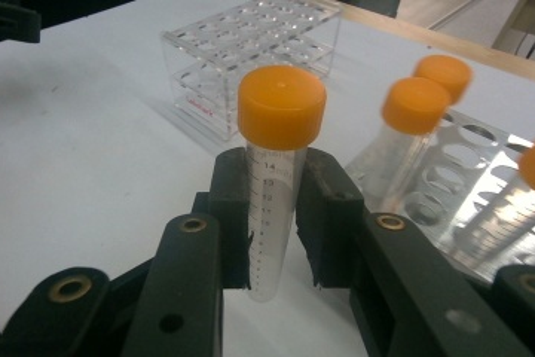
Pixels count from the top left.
camera to the orange cap at (280, 104) distance pls Answer: Approximately 6.6 centimetres
Do you know how wide the orange cap at (280, 104) is? Answer: Approximately 1.9 centimetres
